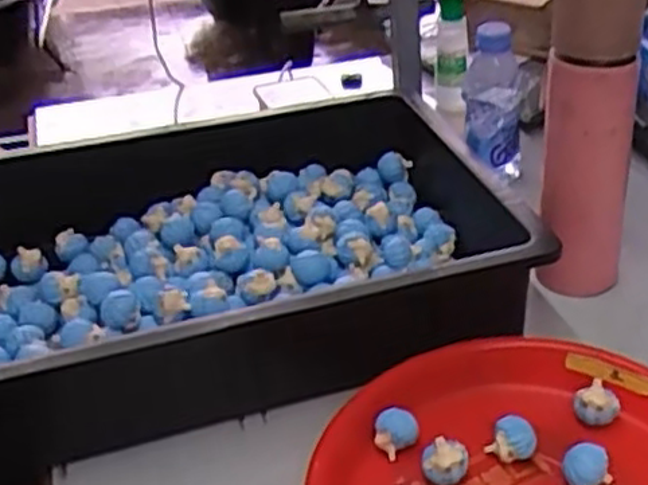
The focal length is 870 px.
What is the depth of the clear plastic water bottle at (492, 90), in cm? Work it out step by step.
Edge pixels: (502, 21), (502, 177)
Real size: about 14.8 cm
Apparent size = 177 - 21 = 156 px
Depth = focal length * real size / apparent size = 870 * 14.8 / 156 = 82.5 cm
